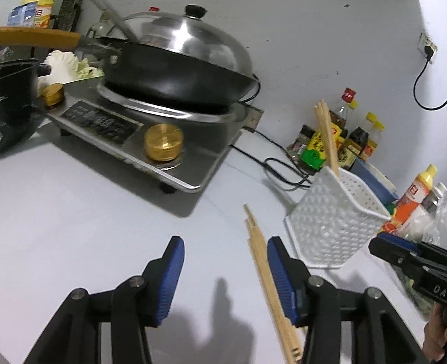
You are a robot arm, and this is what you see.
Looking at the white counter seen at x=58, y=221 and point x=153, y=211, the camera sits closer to the white counter seen at x=58, y=221.
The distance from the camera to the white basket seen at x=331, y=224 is 0.223 m.
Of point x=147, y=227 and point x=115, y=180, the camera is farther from point x=115, y=180.
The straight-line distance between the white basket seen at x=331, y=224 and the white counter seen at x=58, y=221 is 0.316 m.
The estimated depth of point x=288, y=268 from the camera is 0.087 m.
